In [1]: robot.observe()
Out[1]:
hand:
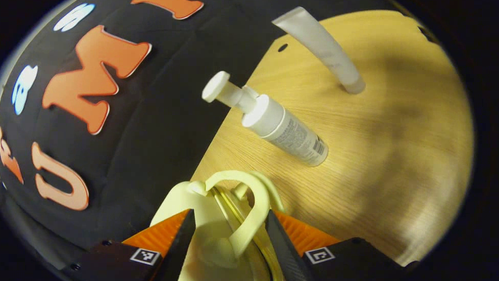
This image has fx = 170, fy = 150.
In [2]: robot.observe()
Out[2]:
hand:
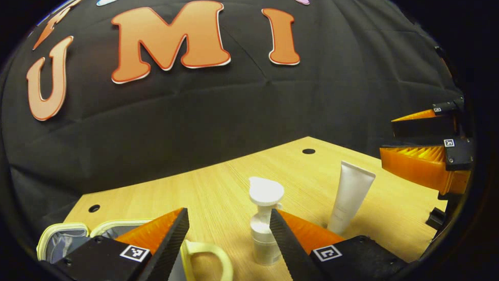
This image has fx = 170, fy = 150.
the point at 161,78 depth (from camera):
42.7 centimeters
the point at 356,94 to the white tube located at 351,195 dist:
76.5 centimeters
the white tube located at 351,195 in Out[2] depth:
19.9 centimeters
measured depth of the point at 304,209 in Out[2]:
32.3 centimeters
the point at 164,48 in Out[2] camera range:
38.3 centimeters
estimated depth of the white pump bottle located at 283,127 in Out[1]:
17.4 centimeters
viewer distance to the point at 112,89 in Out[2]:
35.0 centimeters
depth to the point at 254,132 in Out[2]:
65.1 centimeters
